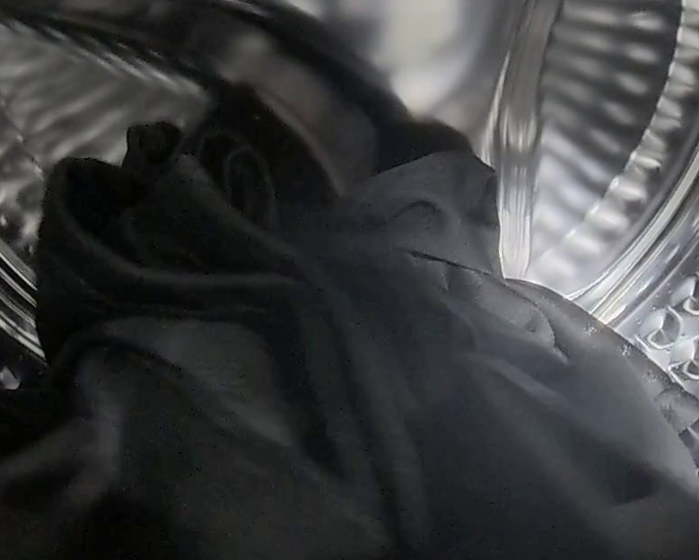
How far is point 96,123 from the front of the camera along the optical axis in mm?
176

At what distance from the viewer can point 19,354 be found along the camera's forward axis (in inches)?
8.12

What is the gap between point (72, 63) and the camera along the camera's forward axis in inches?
6.17

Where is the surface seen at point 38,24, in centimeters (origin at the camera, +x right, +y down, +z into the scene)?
(-12.7, -9.4, 14.3)

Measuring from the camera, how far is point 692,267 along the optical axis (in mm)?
251

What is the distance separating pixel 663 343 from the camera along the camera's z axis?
10.16 inches

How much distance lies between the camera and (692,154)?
24.7cm

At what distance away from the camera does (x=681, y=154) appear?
249 millimetres

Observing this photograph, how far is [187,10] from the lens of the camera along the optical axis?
0.140 meters

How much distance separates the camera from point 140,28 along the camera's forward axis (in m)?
0.143

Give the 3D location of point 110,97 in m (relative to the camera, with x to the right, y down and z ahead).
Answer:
(-0.100, -0.070, 0.168)

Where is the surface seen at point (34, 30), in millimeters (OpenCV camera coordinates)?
(-129, -93, 145)
